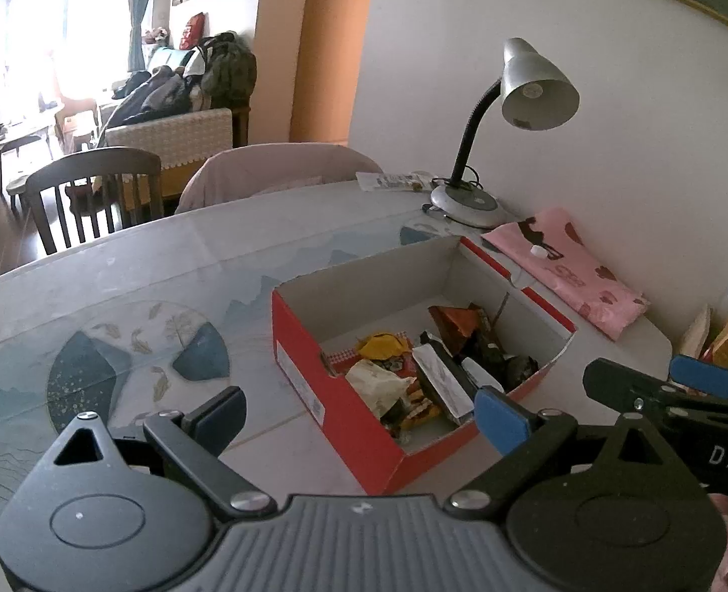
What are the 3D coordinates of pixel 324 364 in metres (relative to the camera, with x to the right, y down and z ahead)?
(-0.033, 0.057, 0.309)

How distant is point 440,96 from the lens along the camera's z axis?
0.954 meters

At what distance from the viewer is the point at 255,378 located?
402 mm

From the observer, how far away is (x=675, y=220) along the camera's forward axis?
569mm

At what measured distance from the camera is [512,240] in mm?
713

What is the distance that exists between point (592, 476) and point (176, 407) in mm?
392

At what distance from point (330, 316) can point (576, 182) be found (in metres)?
0.674

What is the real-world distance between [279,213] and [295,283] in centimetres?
35.4

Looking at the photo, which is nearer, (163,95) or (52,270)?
(52,270)

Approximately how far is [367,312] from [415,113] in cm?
82.8

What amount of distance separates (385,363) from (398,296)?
0.142 m

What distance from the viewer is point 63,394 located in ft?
1.058

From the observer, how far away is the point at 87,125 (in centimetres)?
285.4

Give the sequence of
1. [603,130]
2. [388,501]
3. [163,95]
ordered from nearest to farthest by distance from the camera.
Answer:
[388,501] → [603,130] → [163,95]

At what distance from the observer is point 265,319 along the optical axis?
1.563ft

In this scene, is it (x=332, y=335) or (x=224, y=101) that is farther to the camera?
(x=224, y=101)

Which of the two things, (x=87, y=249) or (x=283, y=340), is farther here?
(x=87, y=249)

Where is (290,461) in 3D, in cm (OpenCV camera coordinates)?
(-7.1, 16.0, 33.4)

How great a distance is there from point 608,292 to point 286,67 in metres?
2.077

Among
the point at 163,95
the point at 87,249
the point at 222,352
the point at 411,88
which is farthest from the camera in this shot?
the point at 163,95

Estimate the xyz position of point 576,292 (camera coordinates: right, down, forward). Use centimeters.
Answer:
(38.3, -0.7, 60.0)

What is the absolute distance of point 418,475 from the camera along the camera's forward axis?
0.331 meters

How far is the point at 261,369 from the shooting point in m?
0.414
